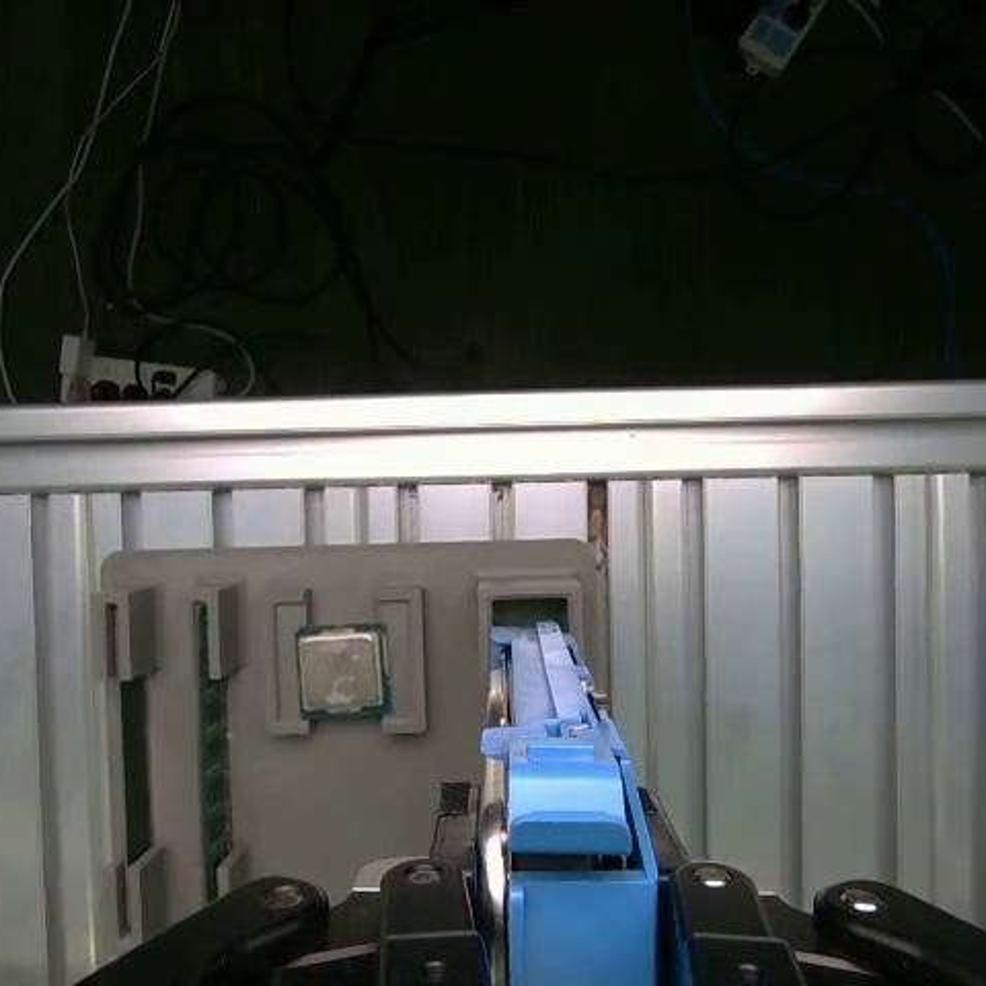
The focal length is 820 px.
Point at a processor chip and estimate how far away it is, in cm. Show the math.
Pixel: (342, 670)
Edge pixels: (340, 624), (344, 714)
Apparent size = sqrt((344 - 340)^2 + (714 - 624)^2) = 90 px
Real size: about 3.6 cm
Depth = focal length * real size / apparent size = 820 * 3.6 / 90 = 32.8 cm
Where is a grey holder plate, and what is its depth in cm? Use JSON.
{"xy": [354, 824], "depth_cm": 33.6}
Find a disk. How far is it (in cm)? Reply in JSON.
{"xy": [547, 709], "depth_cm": 16.9}
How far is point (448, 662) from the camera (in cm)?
33.4
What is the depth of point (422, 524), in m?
0.344
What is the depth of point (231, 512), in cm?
34.8
